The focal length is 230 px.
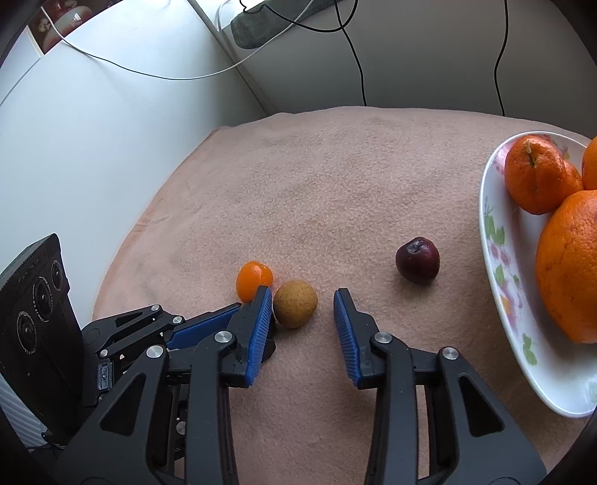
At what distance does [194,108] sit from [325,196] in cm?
36.3

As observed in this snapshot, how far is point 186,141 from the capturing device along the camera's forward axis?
37.1cm

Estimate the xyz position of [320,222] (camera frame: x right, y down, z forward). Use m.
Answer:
(0.015, -0.009, 0.166)

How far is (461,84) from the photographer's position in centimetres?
22.3

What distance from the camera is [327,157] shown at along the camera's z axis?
0.667 ft

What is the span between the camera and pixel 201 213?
0.248 meters

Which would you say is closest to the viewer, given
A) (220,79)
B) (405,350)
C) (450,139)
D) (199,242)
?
(405,350)

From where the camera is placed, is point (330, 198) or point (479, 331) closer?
point (479, 331)

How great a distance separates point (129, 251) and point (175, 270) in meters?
0.168

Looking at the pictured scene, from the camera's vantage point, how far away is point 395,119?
19.7cm

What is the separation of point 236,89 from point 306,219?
0.428 m

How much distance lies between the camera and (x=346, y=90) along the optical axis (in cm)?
34.7

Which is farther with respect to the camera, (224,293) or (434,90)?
(434,90)

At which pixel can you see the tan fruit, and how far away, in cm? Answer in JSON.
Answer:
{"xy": [295, 304], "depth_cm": 12.0}

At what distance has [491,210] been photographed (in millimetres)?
84

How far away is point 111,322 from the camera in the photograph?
4.72 inches

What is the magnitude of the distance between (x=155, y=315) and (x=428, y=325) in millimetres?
174

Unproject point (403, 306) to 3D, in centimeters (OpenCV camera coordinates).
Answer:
(5.5, 3.8, 11.0)
